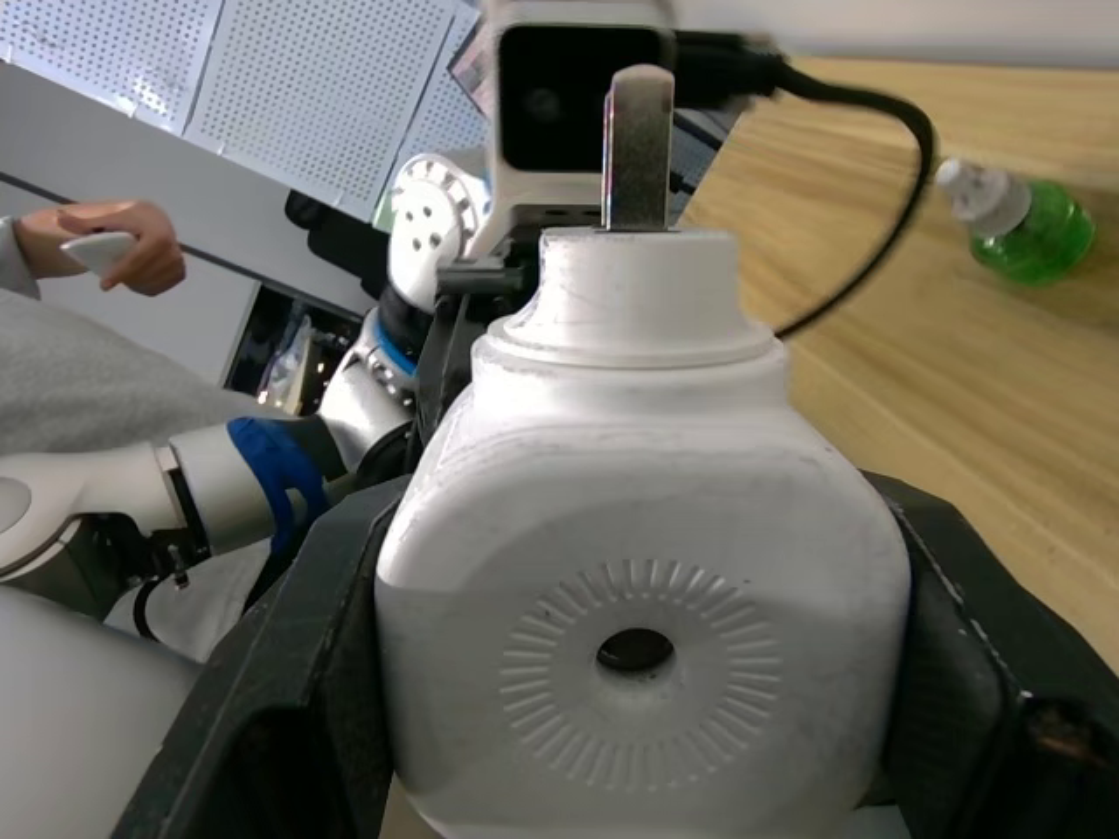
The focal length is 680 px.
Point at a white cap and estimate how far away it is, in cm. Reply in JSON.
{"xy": [992, 200], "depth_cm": 29.8}
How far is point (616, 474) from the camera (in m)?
0.065
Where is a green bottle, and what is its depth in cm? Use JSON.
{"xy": [1032, 231], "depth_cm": 30.7}
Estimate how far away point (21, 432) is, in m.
0.449
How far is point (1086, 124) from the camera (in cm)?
32.7
